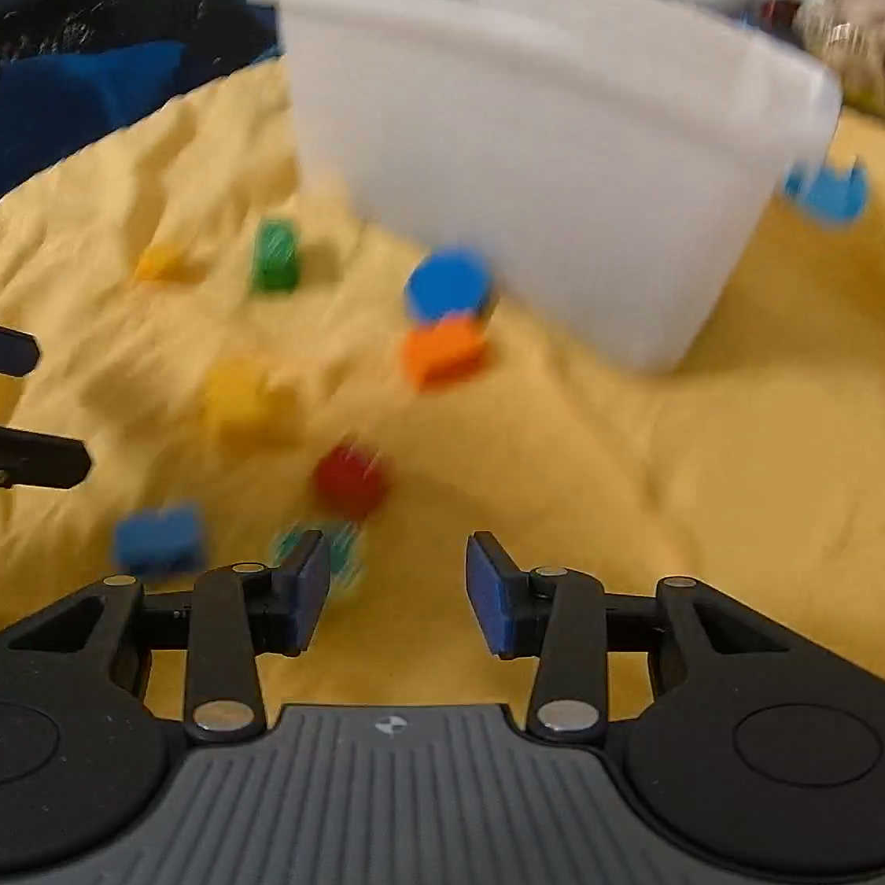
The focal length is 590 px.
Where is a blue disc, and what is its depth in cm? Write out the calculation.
Location: (452, 282)
Opposite edges: (405, 292), (490, 276)
Size in pixels = √((490 − 405)² + (292 − 276)²) = 86 px
Physical size ≈ 4.0 cm
Depth = focal length × physical size ÷ size in pixels = 590 × 4.0 ÷ 86 = 27.4 cm
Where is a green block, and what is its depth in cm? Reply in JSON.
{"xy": [278, 271], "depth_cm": 27.3}
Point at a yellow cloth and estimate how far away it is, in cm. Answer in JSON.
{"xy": [802, 466], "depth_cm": 22.2}
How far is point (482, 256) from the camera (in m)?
0.27
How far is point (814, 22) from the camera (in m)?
0.34
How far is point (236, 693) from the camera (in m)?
0.06
